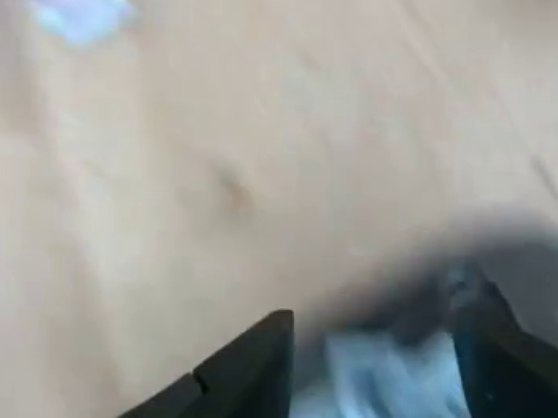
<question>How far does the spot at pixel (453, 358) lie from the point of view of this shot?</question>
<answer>around 199 millimeters</answer>
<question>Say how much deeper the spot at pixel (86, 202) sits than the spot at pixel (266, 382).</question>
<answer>around 158 millimeters</answer>
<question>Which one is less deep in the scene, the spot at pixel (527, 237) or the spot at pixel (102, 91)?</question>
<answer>the spot at pixel (527, 237)</answer>
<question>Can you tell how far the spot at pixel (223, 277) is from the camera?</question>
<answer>around 222 millimeters</answer>
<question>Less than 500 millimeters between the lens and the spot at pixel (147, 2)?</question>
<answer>yes</answer>
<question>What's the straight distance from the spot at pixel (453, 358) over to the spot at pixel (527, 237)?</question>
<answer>around 57 millimeters</answer>
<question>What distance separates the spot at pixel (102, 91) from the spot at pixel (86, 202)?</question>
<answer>around 49 millimeters</answer>
